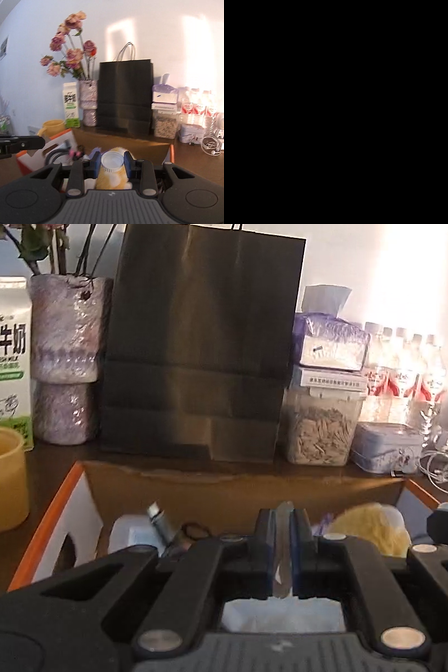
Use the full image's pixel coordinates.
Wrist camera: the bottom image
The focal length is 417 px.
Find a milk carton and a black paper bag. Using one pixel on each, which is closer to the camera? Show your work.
Milk carton: at (4, 357), depth ≈ 44.3 cm
Black paper bag: at (203, 346), depth ≈ 56.2 cm
Comparison: 44.3 < 56.2
Answer: milk carton
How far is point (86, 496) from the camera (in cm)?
33.6
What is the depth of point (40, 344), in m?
0.49
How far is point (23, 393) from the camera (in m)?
0.48
